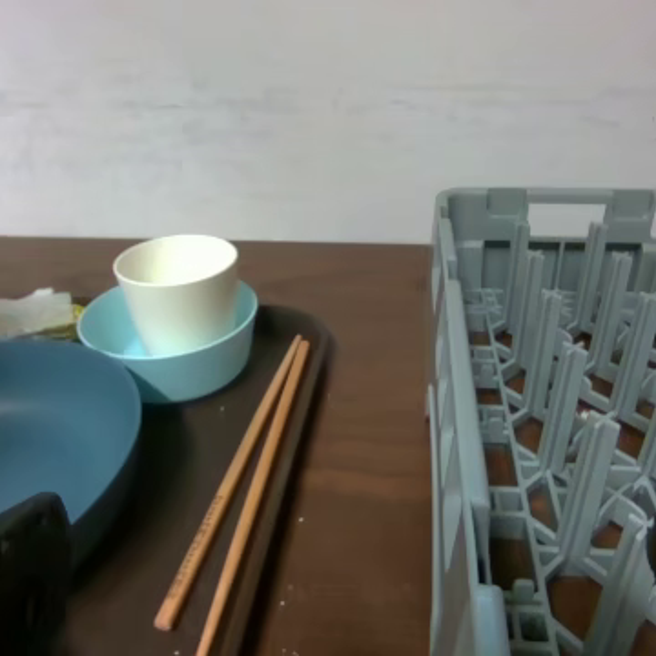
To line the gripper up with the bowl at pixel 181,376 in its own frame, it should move 108 mm left and 111 mm down.
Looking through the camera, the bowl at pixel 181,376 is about 370 mm away.
